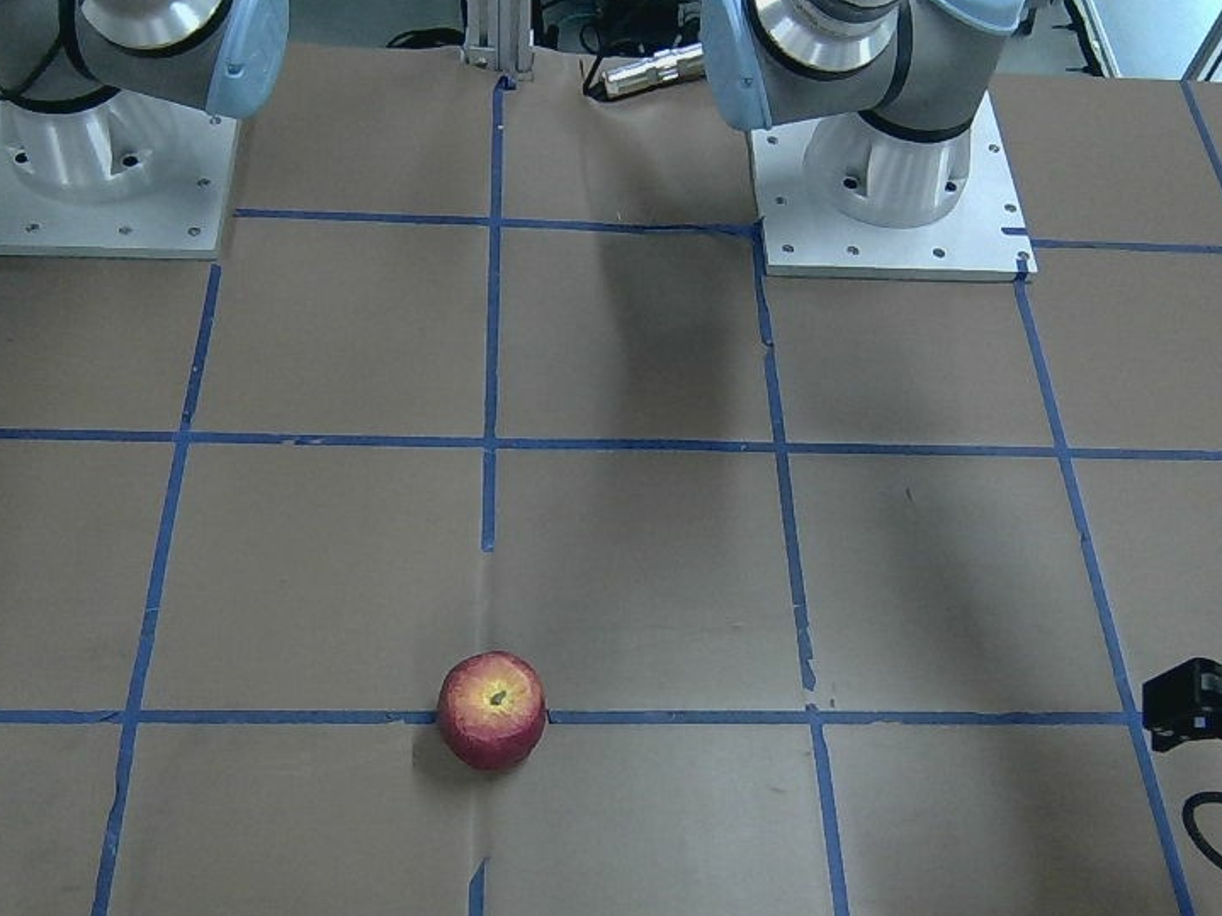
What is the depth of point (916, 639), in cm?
90.1
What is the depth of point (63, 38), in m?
0.91
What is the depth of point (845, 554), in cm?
93.7
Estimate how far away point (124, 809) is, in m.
0.80
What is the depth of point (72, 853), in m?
0.79
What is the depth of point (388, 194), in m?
1.10
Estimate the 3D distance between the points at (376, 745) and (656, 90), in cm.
71.2
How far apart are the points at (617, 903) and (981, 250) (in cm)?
68.2
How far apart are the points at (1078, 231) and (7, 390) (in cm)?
96.7
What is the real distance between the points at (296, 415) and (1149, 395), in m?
0.73
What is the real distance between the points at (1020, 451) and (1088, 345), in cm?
13.9
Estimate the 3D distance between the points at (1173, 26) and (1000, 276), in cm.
189.5
